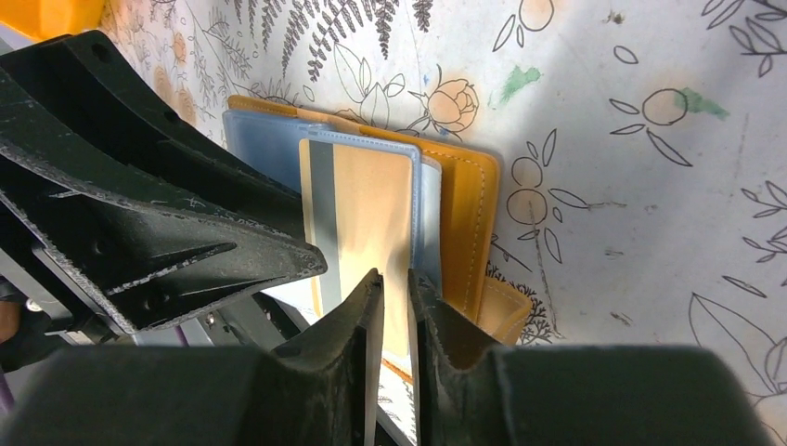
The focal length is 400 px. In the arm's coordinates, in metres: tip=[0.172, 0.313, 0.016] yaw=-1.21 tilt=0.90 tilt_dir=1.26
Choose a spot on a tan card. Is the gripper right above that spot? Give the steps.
Tan card: pixel (369, 217)
Going straight down, the gripper lands at: (395, 276)
Gap right in the picture ≈ -0.011 m
Gap up in the picture ≈ 0.021 m
Picture right, in the arm's axes = (cos(yaw), sin(yaw)) = (cos(-1.21), sin(-1.21)) = (0.353, -0.936)
Picture up, in the arm's axes = (-sin(yaw), cos(yaw)) = (0.936, 0.353)
Move = gap right × picture right + gap up × picture up = -0.011 × (0.353, -0.936) + 0.021 × (0.936, 0.353) = (0.016, 0.018) m
Goal = tip + move = (0.172, 0.313) + (0.016, 0.018) = (0.188, 0.331) m
Length of the move = √(0.016² + 0.018²) = 0.024 m
Lined up (within 0.02 m)? 0.024 ≥ 0.02, so no
